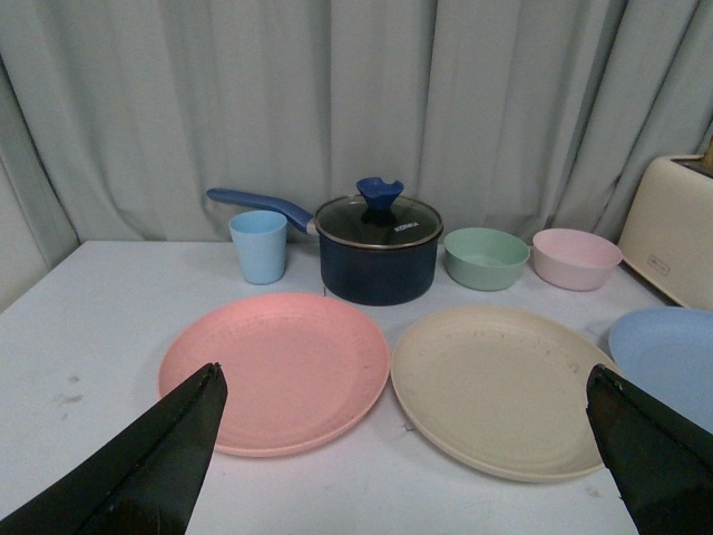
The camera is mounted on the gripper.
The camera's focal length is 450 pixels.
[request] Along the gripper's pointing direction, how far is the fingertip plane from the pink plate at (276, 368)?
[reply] 277 mm
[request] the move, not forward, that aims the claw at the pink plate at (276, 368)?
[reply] left 91 mm and down 249 mm
